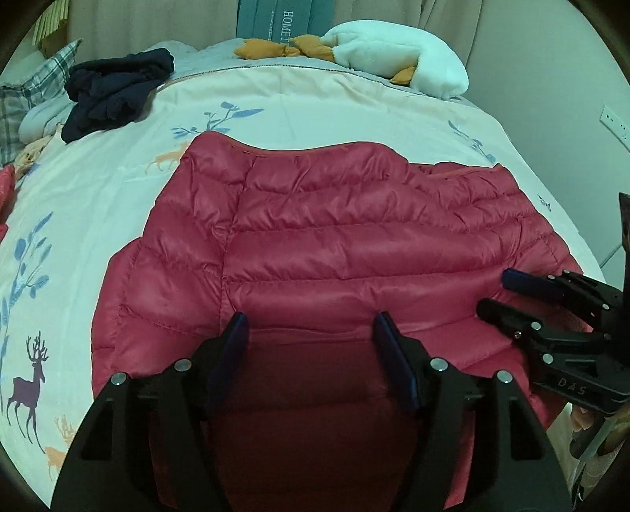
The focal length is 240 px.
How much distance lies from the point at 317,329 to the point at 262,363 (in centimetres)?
3.4

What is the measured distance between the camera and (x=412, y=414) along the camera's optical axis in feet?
0.201

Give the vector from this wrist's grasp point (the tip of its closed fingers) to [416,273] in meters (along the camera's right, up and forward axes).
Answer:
(0.060, 0.026, 0.004)

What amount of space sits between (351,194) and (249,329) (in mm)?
99

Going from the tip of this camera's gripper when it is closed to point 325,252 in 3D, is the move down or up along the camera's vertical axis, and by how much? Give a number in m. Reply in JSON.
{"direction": "up", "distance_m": 0.038}

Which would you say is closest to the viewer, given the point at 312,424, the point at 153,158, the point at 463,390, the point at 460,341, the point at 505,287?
the point at 463,390

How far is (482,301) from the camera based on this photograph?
0.448ft

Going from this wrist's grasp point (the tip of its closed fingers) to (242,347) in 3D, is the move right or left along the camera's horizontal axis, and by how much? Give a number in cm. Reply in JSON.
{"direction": "left", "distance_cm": 3.3}

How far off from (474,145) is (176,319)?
70.2 centimetres

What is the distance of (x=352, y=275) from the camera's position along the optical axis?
12.9 centimetres

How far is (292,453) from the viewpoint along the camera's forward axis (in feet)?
0.239

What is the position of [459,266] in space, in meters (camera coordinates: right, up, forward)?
(0.095, -0.005, 0.140)

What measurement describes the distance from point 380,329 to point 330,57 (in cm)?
75.2

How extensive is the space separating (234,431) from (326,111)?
0.501m

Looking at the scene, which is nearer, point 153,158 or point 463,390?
point 463,390

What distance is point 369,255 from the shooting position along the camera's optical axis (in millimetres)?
128

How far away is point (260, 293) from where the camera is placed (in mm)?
120

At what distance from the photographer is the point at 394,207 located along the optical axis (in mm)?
146

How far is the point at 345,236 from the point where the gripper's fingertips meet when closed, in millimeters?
50

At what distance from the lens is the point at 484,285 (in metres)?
0.142

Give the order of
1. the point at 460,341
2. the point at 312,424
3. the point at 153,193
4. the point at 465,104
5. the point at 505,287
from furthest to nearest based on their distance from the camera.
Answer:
the point at 465,104 → the point at 153,193 → the point at 505,287 → the point at 460,341 → the point at 312,424

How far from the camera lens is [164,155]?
0.273 meters

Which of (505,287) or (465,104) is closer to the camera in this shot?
(505,287)

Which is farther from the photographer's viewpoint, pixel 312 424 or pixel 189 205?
pixel 189 205

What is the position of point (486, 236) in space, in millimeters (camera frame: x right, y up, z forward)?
(132, 17, 153)

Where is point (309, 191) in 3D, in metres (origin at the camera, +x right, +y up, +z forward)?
(-0.003, 0.044, 0.154)

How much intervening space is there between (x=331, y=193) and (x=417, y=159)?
0.927 feet
